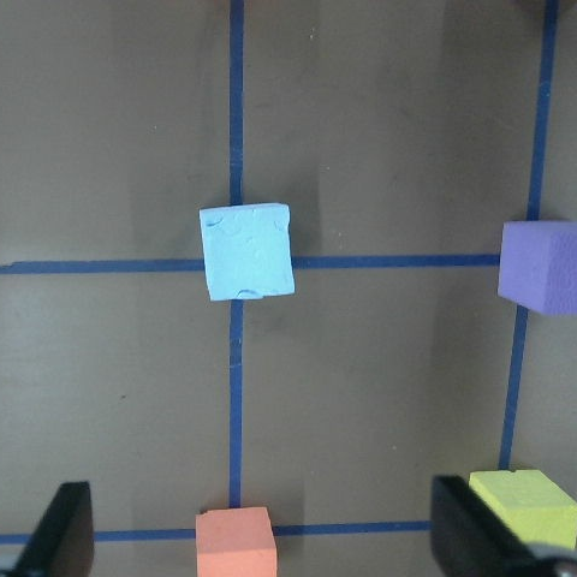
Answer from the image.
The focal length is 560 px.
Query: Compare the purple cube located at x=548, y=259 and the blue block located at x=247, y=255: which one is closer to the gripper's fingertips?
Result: the blue block
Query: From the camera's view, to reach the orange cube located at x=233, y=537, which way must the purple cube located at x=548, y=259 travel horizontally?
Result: left
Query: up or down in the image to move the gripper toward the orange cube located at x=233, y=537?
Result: down
